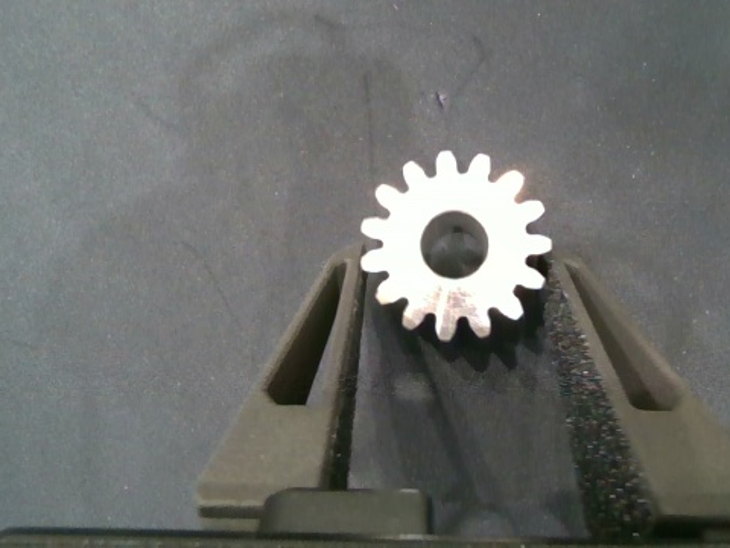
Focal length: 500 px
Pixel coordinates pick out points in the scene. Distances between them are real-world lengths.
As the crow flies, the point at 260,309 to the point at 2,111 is 10.2 cm.
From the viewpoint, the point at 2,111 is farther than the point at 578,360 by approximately 6.9 cm.
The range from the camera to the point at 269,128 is 14.4 cm.
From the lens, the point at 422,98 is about 13.7 cm away.
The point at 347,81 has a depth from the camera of 14.1 cm.
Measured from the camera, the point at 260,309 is 14.2 cm away.
